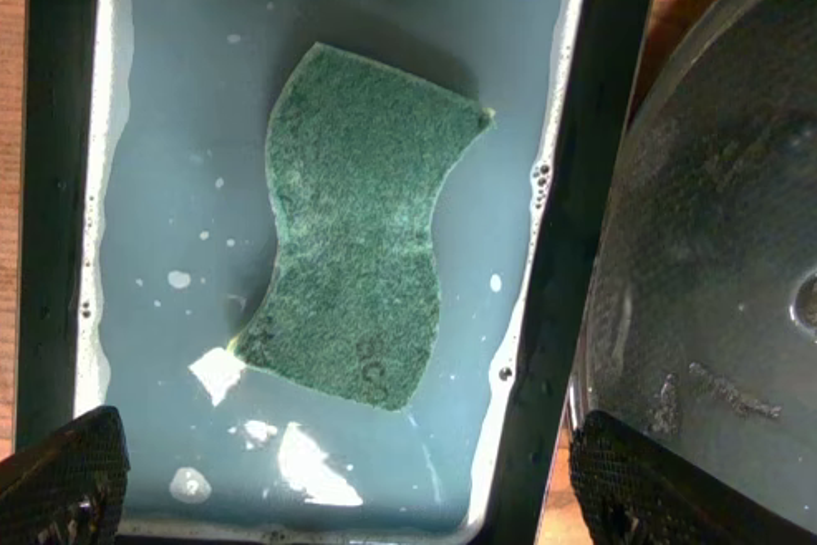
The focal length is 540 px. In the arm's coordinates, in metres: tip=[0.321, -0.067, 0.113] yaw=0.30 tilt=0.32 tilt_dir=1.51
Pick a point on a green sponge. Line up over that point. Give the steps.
Green sponge: at (363, 247)
Going straight down, the gripper lands at: (315, 300)
Error right in the picture ≈ 0.016 m
Error up in the picture ≈ 0.019 m
Picture right, in the arm's axes = (cos(yaw), sin(yaw)) = (cos(0.30), sin(0.30)) = (0.955, 0.296)
Picture up, in the arm's axes = (-sin(yaw), cos(yaw)) = (-0.296, 0.955)
Move = error right × picture right + error up × picture up = 0.016 × (0.955, 0.296) + 0.019 × (-0.296, 0.955) = (0.010, 0.023) m
New position = tip + move = (0.321, -0.067) + (0.010, 0.023) = (0.331, -0.044) m
Distance to move = √(0.010² + 0.023²) = 0.025 m
Lined up already (within 0.02 m)? 0.025 ≥ 0.02, so no
